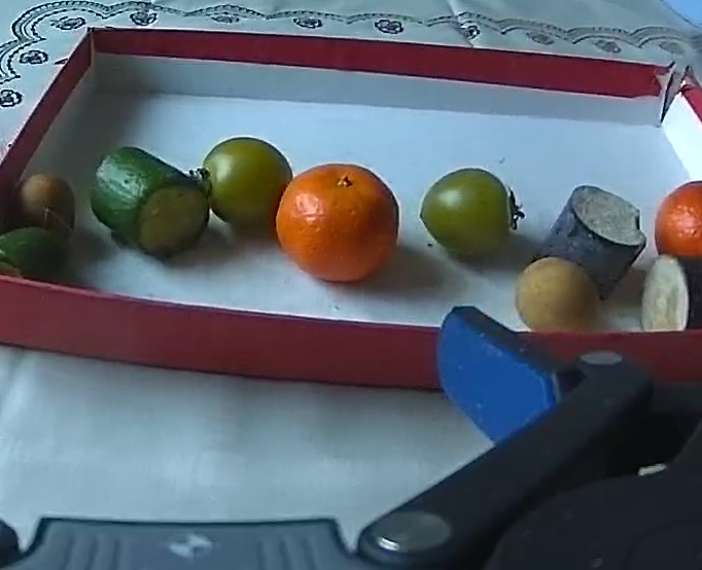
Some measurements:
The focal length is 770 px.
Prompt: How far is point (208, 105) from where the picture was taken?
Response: 14.5 inches

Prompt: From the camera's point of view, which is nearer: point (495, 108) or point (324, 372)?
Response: Point (324, 372)

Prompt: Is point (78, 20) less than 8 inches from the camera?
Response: No

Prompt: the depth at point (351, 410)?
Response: 9.5 inches

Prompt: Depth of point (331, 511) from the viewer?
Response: 8.4 inches

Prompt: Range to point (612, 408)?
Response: 3.6 inches

